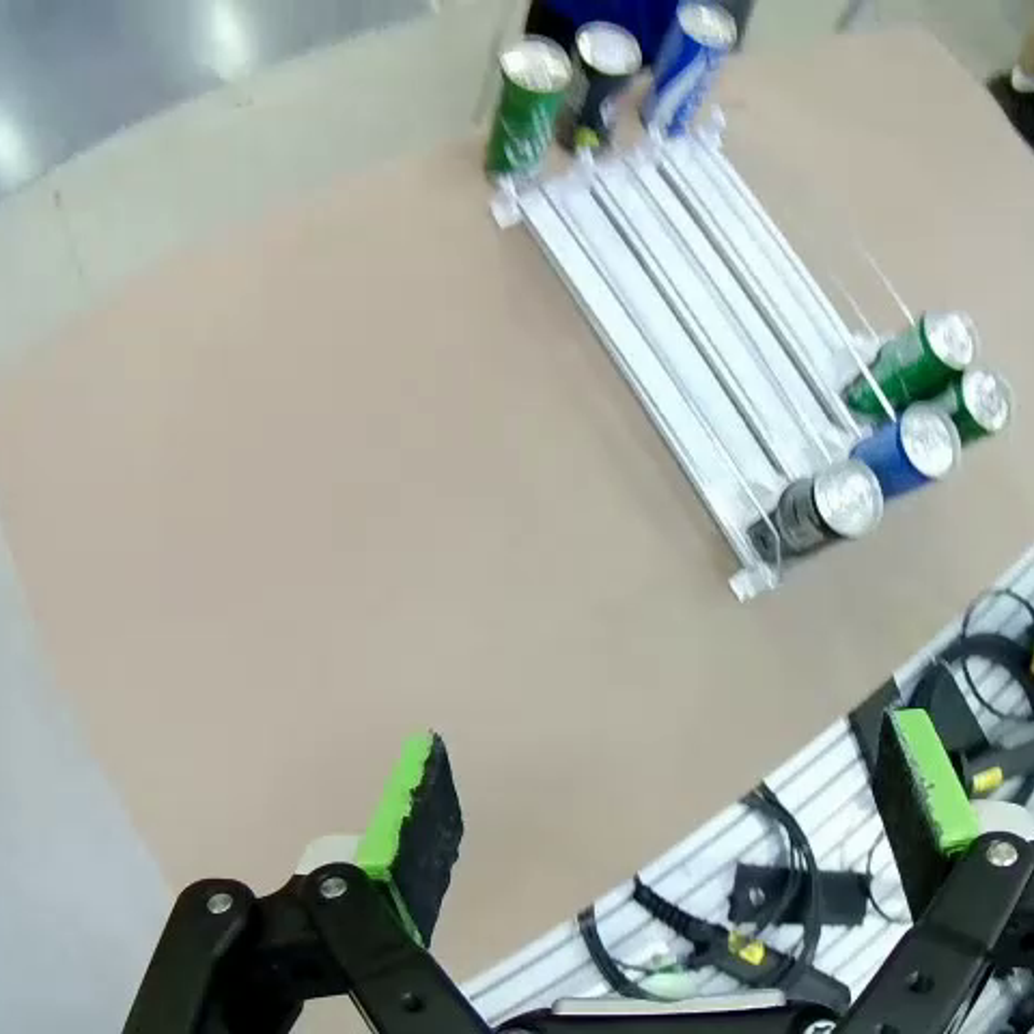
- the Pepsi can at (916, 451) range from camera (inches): 19.9
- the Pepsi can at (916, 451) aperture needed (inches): 1.8
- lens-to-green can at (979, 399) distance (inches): 20.8
